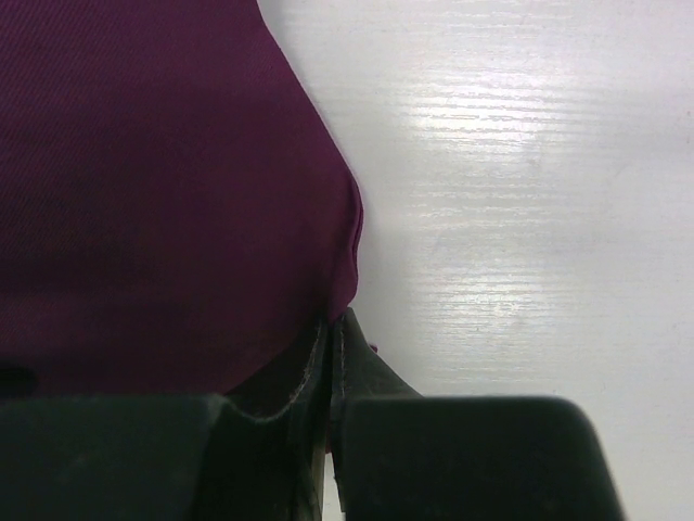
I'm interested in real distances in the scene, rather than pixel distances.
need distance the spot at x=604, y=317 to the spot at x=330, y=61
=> 12.6 cm
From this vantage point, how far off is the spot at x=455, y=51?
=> 12.8 cm
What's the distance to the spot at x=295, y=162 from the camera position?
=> 13.0 cm
